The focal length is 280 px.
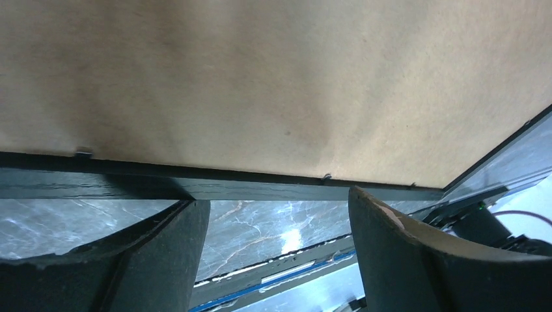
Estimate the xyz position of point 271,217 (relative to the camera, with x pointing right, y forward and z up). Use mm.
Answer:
(-7, 203, -44)

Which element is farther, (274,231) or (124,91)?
(274,231)

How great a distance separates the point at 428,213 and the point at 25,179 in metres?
0.422

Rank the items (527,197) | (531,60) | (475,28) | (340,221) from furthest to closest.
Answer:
1. (527,197)
2. (340,221)
3. (531,60)
4. (475,28)

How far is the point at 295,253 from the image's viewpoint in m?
0.283

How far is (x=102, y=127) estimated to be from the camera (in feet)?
0.303

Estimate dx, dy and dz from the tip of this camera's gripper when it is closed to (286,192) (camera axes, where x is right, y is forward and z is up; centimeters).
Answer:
(0.6, 2.0, -0.3)

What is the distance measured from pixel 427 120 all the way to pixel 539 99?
12.6cm

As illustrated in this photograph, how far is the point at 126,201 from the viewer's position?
0.419 feet

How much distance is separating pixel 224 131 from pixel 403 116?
0.105 metres

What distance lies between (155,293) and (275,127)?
0.076 m

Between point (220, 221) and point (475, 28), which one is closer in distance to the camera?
point (475, 28)

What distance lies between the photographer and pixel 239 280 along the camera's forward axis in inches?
10.79

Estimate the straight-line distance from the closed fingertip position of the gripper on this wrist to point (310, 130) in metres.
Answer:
0.038

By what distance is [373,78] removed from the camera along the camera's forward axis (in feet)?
0.410

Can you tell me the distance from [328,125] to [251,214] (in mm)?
84

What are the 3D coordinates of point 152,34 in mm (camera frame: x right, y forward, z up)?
(-35, 77, 34)

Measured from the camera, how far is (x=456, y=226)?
17.34 inches

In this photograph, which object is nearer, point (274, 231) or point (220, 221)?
point (220, 221)

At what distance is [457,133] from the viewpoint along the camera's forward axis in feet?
0.694

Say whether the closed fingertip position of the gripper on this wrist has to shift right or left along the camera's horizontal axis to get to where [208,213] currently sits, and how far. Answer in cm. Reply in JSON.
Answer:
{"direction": "left", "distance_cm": 3.6}

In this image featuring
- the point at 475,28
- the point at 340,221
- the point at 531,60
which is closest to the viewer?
the point at 475,28

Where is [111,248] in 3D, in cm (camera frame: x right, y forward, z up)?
(-4.4, 7.2, -2.4)

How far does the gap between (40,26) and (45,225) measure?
0.305 ft

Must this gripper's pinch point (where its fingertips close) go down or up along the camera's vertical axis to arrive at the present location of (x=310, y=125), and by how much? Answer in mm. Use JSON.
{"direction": "up", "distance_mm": 33}

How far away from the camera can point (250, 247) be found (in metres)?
0.227

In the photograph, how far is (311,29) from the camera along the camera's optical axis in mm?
94
